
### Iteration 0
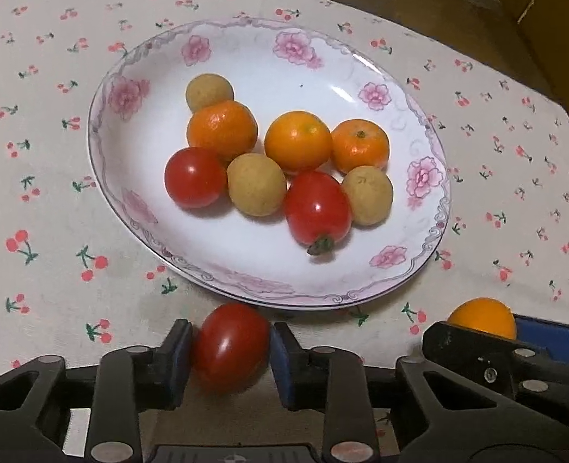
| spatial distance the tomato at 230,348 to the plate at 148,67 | 15.6 centimetres |
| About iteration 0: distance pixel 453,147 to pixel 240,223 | 17.6 centimetres |

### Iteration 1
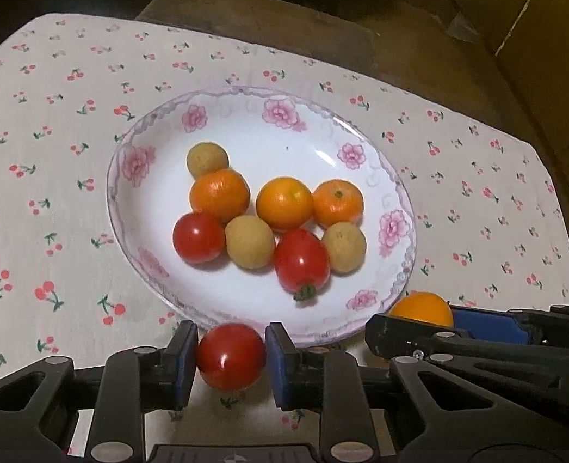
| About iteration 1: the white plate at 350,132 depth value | 28.3 centimetres |
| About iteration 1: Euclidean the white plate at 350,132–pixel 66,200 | 19.8 centimetres |
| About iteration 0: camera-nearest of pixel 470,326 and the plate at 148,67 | pixel 470,326 |
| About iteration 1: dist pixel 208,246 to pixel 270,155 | 10.1 centimetres |
